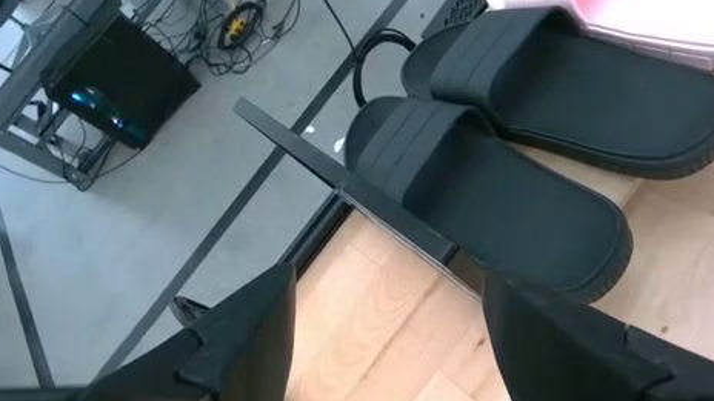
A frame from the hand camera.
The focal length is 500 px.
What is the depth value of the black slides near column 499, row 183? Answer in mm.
340mm
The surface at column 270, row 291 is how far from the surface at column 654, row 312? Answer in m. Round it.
0.32m
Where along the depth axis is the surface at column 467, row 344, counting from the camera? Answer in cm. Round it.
38cm
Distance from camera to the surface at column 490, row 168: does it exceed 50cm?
no
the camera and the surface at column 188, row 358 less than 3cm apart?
no
